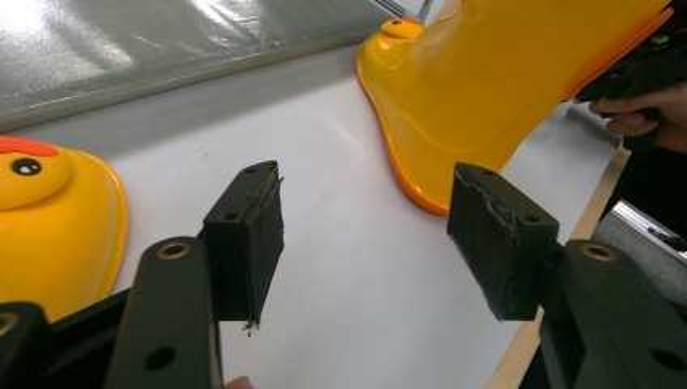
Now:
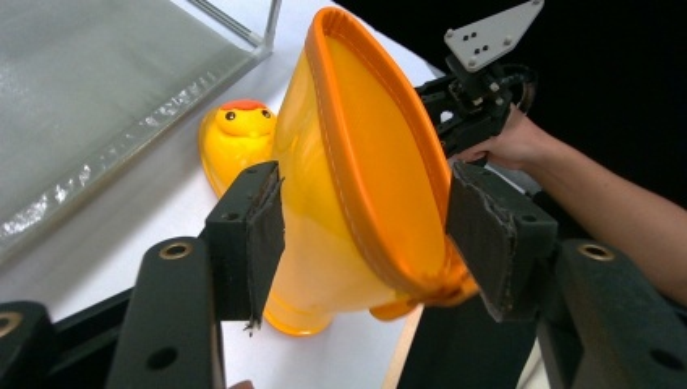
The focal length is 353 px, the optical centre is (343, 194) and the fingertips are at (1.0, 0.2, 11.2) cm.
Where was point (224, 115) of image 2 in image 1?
[390, 23]
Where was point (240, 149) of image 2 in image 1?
[399, 49]
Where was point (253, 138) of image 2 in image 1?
[413, 40]
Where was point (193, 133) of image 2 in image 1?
[350, 55]
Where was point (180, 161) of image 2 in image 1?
[338, 68]
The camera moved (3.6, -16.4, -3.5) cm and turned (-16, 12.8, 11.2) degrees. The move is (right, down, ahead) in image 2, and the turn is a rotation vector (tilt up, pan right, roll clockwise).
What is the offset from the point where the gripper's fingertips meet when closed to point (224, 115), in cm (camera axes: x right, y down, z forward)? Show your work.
In image 1: (390, 23)
Lens distortion: small
With the camera's turn undone = (390, 23) rotated by (16, -12.8, -11.2) degrees = (260, -123)
Parallax in y = -123 - 115 = -238 px
Pixels from centre = -123 - 194 = -317 px
Depth = (focal length · move down - pixels from centre · move ahead) / parallax = (353 · (-16.4) - (-317) · (-3.5)) / (-238) = (-5789.2 - 1109.5) / (-238) = -6898.7 / (-238) = 29.0 cm
Right of the camera = (x - centre x) · depth / focal length = (224 - 343) · 29.0 / 353 = -9.8 cm
Down from the camera = (y - centre y) · depth / focal length = (115 - 194) · 29.0 / 353 = -6.5 cm
Offset = (right, down, depth) - fingertips = (-9.8, -6.5, 29.0) - (1.0, 0.2, 11.2) = (-10.8, -6.7, 17.8) cm
Is that point where the fingertips would close? no
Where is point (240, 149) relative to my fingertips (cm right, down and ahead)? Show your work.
In image 1: (399, 49)
Lens distortion: small
With the camera's turn undone = (399, 49) rotated by (16, -12.8, -11.2) degrees = (277, -86)
Parallax in y = -86 - 149 = -235 px
Pixels from centre = -86 - 194 = -280 px
Depth = (focal length · move down - pixels from centre · move ahead) / parallax = (353 · (-16.4) - (-280) · (-3.5)) / (-235) = (-5789.2 - 980) / (-235) = -6769.2 / (-235) = 28.8 cm
Right of the camera = (x - centre x) · depth / focal length = (240 - 343) · 28.8 / 353 = -8.4 cm
Down from the camera = (y - centre y) · depth / focal length = (149 - 194) · 28.8 / 353 = -3.7 cm
Offset = (right, down, depth) - fingertips = (-8.4, -3.7, 28.8) - (1.0, 0.2, 11.2) = (-9.4, -3.9, 17.6) cm
Is that point where the fingertips would close? no
